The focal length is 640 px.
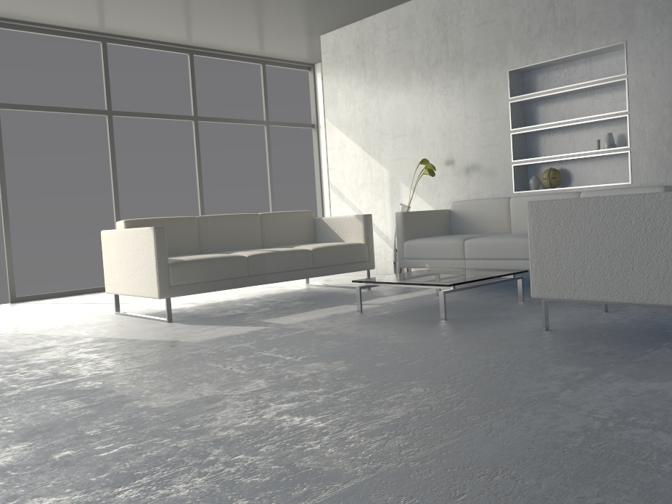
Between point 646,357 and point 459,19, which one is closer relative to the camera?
point 646,357

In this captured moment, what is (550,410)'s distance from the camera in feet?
5.93

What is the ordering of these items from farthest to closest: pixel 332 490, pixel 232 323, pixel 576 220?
pixel 232 323, pixel 576 220, pixel 332 490

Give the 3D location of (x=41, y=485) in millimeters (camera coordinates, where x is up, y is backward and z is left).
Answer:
(-538, -1469, 679)

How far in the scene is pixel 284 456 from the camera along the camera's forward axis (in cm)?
157

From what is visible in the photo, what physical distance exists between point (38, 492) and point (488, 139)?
4622 millimetres

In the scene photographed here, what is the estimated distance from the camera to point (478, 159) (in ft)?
17.9

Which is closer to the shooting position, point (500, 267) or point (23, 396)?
point (23, 396)

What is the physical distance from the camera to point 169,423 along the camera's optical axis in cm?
189

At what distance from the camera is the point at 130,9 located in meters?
5.56

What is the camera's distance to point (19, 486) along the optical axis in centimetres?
147

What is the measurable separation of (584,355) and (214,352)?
1555mm

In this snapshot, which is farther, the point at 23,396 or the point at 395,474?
the point at 23,396

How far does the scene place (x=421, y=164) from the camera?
562 cm

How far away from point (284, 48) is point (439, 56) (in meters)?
2.20

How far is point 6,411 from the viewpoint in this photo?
2.12m

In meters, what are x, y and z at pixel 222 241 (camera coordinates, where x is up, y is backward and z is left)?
(0.08, -4.85, 0.86)

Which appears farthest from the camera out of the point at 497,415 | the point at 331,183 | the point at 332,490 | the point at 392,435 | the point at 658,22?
the point at 331,183

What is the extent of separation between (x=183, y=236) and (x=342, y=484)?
3488 mm

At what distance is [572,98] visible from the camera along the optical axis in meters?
5.03

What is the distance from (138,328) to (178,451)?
89.0 inches

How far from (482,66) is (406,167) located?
3.80 feet

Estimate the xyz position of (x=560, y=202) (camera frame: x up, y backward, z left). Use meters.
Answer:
(0.21, -2.78, -0.96)
